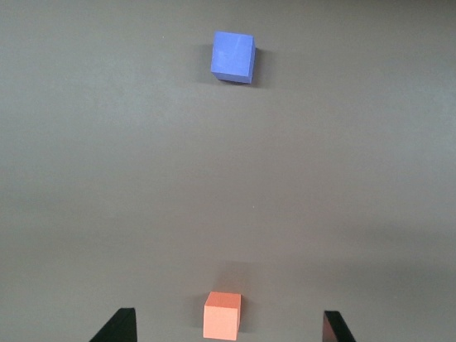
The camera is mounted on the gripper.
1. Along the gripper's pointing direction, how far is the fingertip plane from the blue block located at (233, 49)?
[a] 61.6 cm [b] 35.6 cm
b
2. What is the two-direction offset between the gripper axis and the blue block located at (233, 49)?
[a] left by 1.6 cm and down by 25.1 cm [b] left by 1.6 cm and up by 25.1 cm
b
